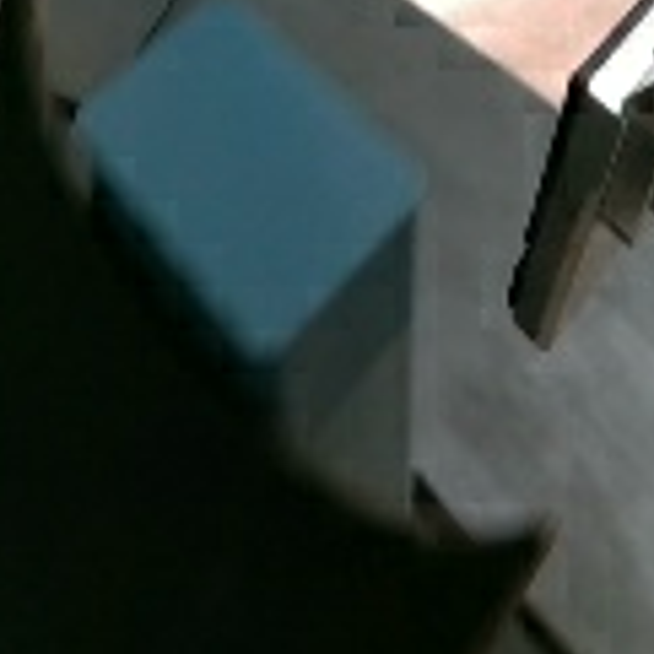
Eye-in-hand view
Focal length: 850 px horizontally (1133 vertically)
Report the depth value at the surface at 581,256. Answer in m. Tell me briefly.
Looks like 0.115 m.
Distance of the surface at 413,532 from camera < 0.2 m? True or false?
true
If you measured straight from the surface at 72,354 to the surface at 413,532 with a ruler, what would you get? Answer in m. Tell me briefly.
Around 0.061 m, point to point.
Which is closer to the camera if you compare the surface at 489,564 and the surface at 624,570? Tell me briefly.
the surface at 489,564
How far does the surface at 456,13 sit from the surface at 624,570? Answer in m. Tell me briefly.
I'd say 0.364 m.
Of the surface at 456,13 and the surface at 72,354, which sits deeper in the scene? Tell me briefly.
That would be the surface at 456,13.
